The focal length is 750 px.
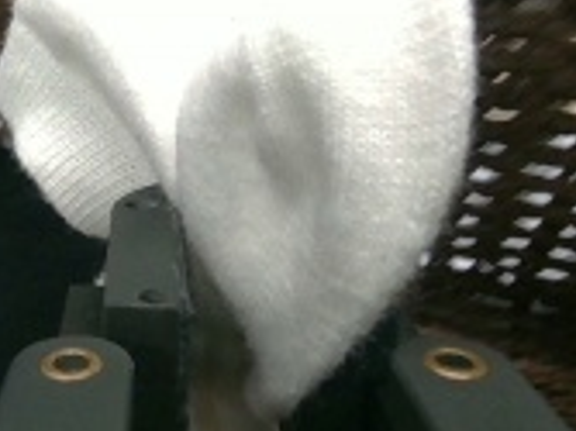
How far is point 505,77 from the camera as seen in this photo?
197 millimetres

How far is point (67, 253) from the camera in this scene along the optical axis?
0.22 metres

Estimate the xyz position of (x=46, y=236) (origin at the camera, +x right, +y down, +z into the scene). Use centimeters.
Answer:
(-7.6, 0.7, 22.7)

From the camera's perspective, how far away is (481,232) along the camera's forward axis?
24.1 cm

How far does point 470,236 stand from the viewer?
9.63 inches

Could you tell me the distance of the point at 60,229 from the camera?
0.23 m

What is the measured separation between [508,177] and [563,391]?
0.07 meters

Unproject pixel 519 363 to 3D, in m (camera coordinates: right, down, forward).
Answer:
(0.068, 0.045, 0.240)

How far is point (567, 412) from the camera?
9.12 inches

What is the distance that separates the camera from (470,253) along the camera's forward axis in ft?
0.82

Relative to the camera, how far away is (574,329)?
0.819 ft

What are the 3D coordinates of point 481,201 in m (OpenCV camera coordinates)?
(0.055, -0.004, 0.233)

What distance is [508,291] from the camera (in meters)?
0.26
